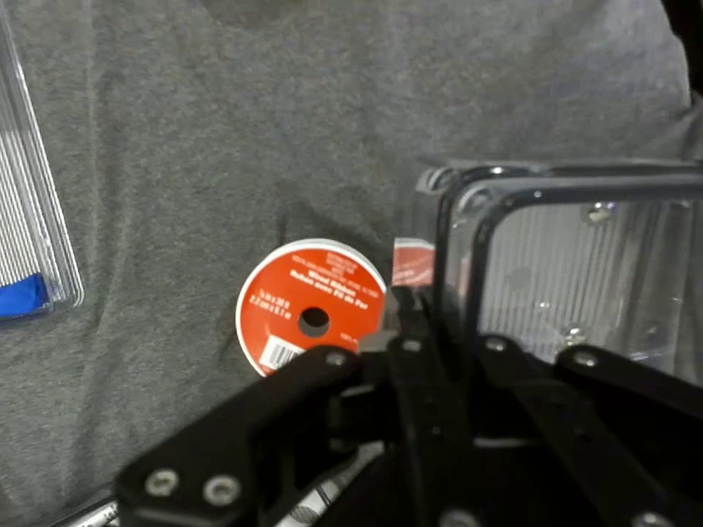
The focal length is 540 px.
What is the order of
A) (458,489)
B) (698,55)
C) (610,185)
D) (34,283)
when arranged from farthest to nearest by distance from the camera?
1. (34,283)
2. (698,55)
3. (610,185)
4. (458,489)

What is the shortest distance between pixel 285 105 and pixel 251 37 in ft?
0.153

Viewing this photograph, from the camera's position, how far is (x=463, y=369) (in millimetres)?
137

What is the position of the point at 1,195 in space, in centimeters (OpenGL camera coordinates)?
(-24.2, 4.7, -36.2)

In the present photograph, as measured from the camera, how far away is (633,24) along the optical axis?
32.1 cm

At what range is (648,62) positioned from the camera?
0.324m

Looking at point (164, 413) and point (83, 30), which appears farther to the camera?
point (164, 413)

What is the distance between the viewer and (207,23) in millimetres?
339

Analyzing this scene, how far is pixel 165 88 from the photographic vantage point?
34.8cm

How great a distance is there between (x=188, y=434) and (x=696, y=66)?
0.360 m

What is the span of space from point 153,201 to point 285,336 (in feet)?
0.422

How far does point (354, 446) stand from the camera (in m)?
0.125

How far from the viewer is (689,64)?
1.072ft

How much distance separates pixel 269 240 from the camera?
358mm

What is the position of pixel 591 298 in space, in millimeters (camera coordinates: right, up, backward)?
(92, -13, -210)

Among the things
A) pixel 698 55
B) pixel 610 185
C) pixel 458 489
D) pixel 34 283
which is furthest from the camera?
pixel 34 283

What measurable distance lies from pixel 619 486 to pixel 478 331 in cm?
6.2

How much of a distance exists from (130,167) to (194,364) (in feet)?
0.464

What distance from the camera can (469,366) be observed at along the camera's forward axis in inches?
5.31

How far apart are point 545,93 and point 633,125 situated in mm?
56

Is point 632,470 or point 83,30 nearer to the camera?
point 632,470

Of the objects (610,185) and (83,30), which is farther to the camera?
(83,30)

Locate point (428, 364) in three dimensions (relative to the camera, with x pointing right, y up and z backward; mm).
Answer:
(17, -22, -119)
